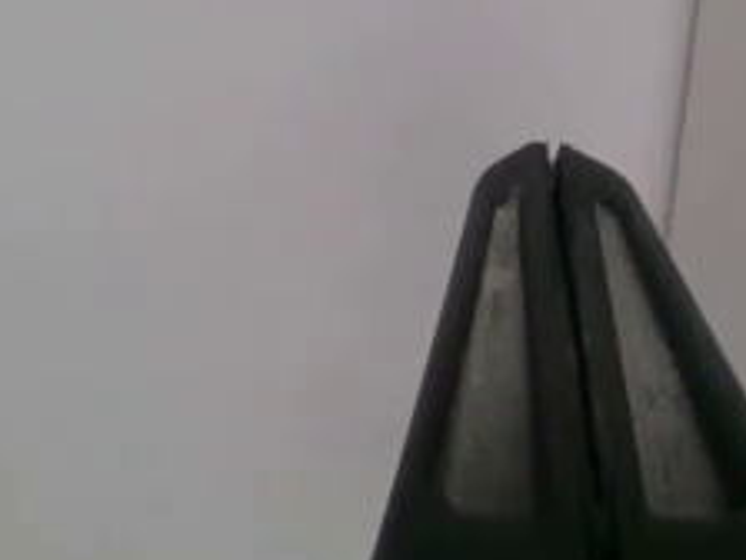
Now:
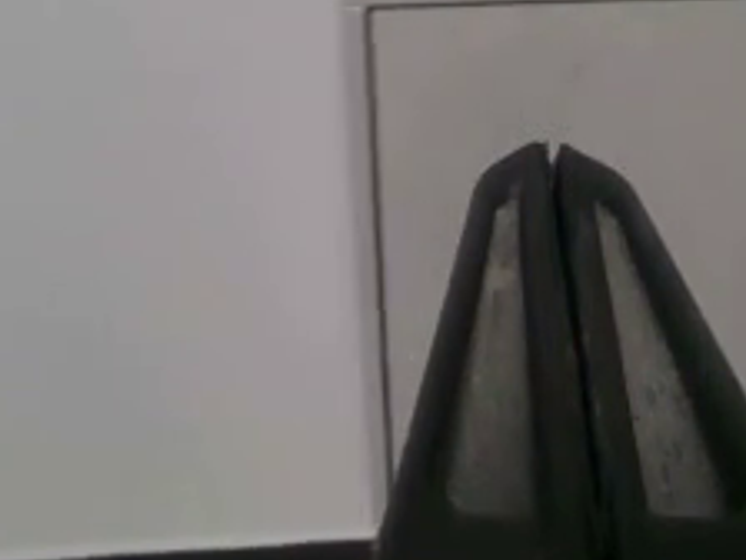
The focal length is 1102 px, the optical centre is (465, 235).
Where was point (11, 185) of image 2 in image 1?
[294, 240]
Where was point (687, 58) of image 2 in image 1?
out of view
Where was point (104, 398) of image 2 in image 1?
[356, 457]
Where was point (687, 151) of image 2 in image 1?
out of view
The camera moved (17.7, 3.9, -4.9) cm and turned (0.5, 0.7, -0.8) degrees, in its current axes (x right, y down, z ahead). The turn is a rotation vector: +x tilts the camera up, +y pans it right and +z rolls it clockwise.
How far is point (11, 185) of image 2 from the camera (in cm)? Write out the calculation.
Same point in image 1: (294, 240)
Lens distortion: small
With the camera's turn undone = (294, 240) rotated by (-0.5, -0.7, 0.8) degrees = (280, 247)
Parallax in x = 280 - 11 = 269 px
Pixels from centre = 280 - 465 = -185 px
Depth = (focal length * move right - pixels from centre * move ahead) / parallax = (1102 * 17.7 - (-185) * (-4.9)) / 269 = (19505.4 - 906.5) / 269 = 18598.9 / 269 = 69.1 cm
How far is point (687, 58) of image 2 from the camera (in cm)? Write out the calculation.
Same point in image 1: out of view, so can't triangulate
Depth ≈ 39.9 cm
